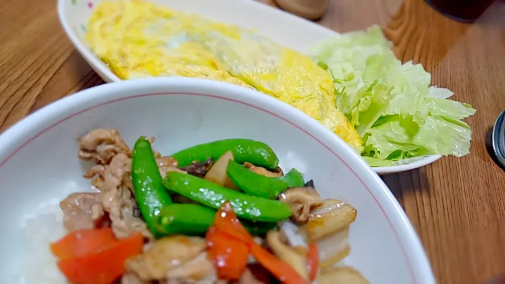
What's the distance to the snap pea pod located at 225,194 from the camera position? 29.0 centimeters
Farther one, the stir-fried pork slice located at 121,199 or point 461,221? point 461,221
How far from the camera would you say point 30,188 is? 30.5 centimeters
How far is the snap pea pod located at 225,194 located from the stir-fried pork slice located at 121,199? 5.4 centimeters
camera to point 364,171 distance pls 31.4 centimeters
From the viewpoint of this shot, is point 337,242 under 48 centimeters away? yes
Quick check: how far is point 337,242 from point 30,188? 16.9 centimeters
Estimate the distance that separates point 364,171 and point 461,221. 15.5 centimeters
